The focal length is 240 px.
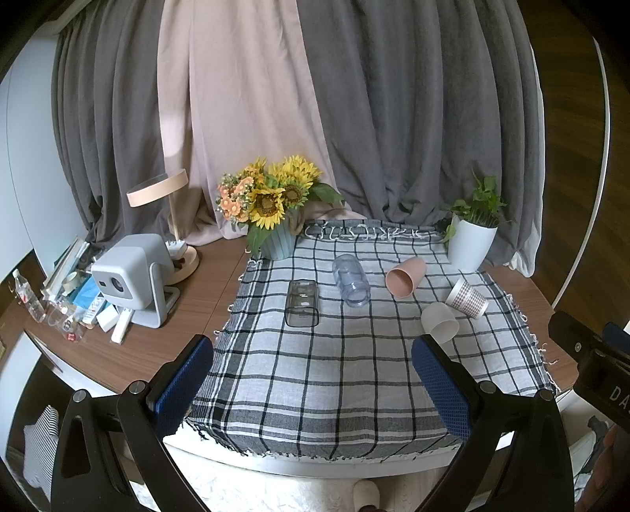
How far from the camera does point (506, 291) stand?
0.52m

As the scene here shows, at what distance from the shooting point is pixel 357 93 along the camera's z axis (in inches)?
19.24

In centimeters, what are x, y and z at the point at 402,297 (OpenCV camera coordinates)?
(21.0, 7.0, 53.2)

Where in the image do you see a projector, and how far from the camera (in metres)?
(130, 271), 0.379 metres

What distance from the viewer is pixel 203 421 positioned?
30.7 cm

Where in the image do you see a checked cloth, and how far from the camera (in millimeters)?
[354,373], 388 millimeters

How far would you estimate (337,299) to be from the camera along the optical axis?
54.4 cm

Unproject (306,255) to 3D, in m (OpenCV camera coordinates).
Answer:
(-0.017, -0.032, 0.693)

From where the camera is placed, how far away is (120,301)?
41.3 cm

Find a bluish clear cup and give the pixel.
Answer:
(350, 279)

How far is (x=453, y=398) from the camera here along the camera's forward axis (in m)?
0.07

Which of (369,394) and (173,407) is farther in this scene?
(369,394)

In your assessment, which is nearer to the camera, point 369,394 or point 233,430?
point 233,430

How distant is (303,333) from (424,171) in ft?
1.74

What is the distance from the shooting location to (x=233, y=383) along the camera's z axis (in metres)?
0.38

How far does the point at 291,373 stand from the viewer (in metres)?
0.39

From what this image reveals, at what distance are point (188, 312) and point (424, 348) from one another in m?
0.56

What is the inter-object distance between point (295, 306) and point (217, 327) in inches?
7.09

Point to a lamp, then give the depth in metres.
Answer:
(157, 190), 0.468 metres

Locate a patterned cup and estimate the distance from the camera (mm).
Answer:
(466, 297), 450 mm

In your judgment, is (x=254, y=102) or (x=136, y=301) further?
(x=254, y=102)

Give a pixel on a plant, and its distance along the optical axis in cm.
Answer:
(475, 232), 51.9 cm

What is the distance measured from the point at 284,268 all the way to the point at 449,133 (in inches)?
25.04
